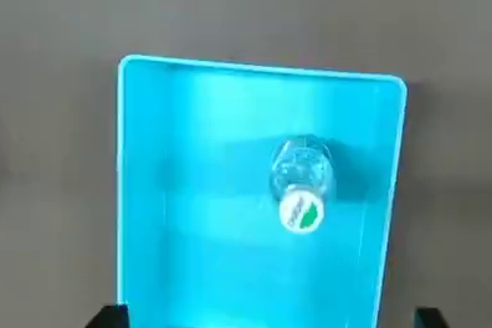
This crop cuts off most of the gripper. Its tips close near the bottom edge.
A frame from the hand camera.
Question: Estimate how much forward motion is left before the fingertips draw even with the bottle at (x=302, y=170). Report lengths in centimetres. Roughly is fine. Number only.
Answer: 25

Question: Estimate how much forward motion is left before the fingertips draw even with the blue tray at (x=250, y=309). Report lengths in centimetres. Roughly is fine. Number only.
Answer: 38

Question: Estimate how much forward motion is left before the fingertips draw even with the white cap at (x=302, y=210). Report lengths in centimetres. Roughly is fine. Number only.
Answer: 19

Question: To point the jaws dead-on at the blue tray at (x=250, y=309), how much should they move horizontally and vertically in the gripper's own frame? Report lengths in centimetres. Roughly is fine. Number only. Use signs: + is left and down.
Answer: (6, 17)

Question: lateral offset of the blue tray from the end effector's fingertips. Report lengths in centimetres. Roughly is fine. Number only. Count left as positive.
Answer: 6

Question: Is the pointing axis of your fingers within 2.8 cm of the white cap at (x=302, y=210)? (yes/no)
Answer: yes

